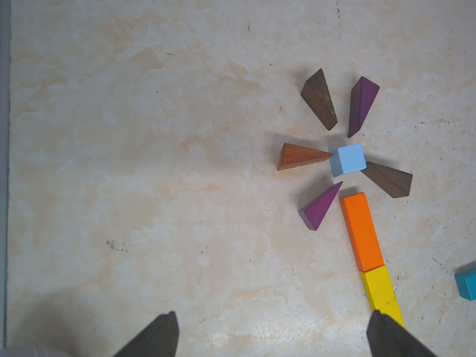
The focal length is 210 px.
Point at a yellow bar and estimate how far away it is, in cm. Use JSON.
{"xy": [378, 288], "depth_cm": 26.3}
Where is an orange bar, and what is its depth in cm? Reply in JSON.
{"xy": [361, 229], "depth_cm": 26.4}
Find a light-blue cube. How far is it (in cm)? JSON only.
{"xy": [349, 159], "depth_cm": 25.0}
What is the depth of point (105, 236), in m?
0.248
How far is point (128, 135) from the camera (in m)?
0.256
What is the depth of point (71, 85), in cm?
25.2
